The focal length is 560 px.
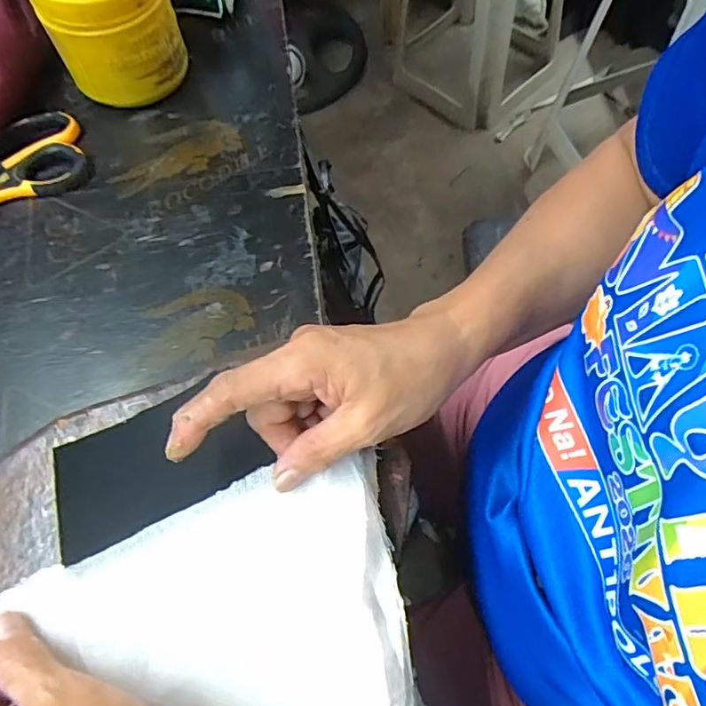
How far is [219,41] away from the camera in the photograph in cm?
53.9

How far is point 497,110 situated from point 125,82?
1186 mm

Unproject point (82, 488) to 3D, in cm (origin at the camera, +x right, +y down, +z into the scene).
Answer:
(-14.3, 7.3, 30.3)

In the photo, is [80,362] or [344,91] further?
[344,91]

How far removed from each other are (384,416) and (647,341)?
12.1 centimetres

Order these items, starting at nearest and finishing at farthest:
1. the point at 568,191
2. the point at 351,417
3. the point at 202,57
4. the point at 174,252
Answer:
the point at 351,417, the point at 568,191, the point at 174,252, the point at 202,57

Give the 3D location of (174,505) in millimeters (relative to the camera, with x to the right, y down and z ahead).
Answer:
(-92, 79, 292)

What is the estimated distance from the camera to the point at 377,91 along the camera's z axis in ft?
5.083

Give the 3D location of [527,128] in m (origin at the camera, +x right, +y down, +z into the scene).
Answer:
(0.444, -0.568, 1.425)

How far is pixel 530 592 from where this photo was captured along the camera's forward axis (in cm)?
31.2

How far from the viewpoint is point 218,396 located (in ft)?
0.870

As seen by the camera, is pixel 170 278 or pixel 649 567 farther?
pixel 170 278

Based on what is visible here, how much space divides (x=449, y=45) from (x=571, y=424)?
4.986 ft

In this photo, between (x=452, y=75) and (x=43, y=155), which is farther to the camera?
(x=452, y=75)

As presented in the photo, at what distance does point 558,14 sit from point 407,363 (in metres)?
1.617

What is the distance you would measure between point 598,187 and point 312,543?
269mm

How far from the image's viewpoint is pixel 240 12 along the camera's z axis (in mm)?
551

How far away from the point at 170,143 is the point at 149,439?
0.903 feet

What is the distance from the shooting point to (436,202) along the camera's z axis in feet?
4.535

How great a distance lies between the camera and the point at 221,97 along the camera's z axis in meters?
0.500

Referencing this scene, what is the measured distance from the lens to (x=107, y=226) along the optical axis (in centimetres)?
44.4

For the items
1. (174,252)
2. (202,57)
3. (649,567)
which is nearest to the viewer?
(649,567)

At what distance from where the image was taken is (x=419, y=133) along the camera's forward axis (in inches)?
57.82
